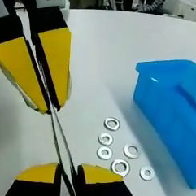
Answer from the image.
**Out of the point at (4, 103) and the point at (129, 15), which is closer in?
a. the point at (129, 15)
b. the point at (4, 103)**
b

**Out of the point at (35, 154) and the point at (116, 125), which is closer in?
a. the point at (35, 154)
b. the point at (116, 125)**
a

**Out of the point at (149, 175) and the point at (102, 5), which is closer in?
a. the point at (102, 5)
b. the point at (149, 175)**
b

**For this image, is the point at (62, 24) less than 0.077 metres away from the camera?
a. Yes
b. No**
b

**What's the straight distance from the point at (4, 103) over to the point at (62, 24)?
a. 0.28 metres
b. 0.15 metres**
b

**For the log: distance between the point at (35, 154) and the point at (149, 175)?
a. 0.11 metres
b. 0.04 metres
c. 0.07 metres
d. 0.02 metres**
a

